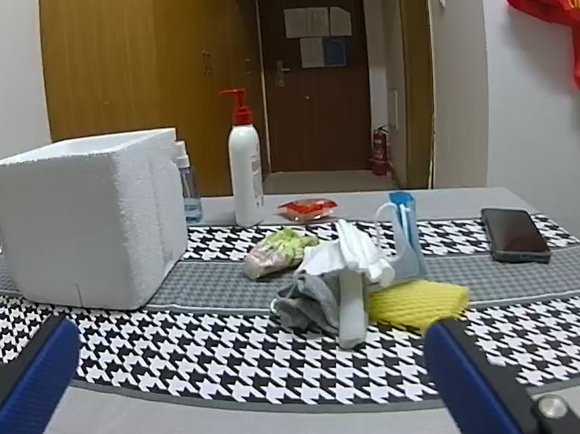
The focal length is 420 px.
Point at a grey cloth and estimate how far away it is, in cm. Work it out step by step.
Location: (307, 306)
Opposite edges: (275, 299), (338, 306)
Span in the image = sqrt((338 - 275)**2 + (306 - 299)**2) = 63 px
Real span ~ 5.5 cm
Distance from the camera = focal length * real span / span in the image = 420 * 5.5 / 63 = 36.7 cm
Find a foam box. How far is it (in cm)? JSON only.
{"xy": [89, 214], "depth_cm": 37.6}
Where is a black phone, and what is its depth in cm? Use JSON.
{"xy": [514, 235], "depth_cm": 45.1}
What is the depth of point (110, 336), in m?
0.357
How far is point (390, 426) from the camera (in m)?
0.225
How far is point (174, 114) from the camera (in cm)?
181.9
